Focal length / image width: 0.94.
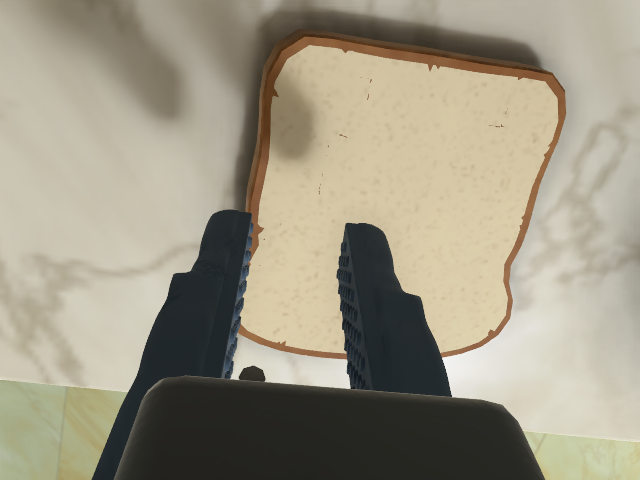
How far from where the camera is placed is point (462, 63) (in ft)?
0.608

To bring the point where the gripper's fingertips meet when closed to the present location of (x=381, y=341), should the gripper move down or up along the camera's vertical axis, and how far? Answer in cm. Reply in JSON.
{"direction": "down", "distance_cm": 1.8}

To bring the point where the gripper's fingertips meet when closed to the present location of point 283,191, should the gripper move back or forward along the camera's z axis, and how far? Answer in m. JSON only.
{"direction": "forward", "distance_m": 0.026}

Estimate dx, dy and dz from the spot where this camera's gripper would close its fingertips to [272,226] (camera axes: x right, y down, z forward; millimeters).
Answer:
(-9, -6, 31)

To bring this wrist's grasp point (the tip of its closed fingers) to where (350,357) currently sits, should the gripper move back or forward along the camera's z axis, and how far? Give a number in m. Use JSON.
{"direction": "back", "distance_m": 0.041}

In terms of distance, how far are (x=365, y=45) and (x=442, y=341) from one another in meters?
0.115

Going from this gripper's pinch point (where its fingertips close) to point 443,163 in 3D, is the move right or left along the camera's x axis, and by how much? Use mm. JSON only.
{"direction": "right", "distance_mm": 47}

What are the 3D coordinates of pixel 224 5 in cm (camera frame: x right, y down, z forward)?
(-2.8, -7.0, 18.0)

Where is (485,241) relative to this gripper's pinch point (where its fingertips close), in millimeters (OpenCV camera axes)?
(65, -1, 47)

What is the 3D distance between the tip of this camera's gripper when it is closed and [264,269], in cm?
4.1

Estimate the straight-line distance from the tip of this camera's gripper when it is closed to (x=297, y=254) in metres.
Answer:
0.038

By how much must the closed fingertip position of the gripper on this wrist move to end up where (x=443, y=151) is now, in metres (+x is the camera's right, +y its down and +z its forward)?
(0.047, -0.030, 0.029)

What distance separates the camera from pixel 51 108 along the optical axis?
185mm

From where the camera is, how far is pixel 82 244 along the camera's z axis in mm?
206

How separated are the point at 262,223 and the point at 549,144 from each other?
0.099 metres

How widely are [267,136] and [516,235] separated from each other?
96mm

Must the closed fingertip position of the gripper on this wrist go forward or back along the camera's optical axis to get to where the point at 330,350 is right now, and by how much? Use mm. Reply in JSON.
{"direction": "forward", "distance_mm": 57}

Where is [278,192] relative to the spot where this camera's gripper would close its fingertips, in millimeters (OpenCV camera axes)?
(-7, -16, 26)

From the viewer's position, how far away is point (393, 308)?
125 millimetres

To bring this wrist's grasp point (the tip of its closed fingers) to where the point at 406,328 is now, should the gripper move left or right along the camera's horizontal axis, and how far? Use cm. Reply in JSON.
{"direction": "right", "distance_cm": 2.4}
